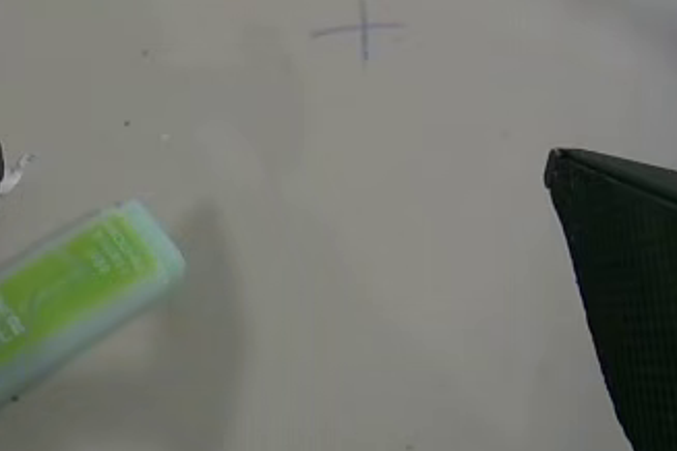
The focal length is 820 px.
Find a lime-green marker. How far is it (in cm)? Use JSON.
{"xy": [102, 272], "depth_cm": 18.1}
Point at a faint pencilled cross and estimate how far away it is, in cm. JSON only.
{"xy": [363, 25], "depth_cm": 25.2}
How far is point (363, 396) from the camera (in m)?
0.178
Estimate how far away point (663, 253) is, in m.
0.078
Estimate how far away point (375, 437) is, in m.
0.172
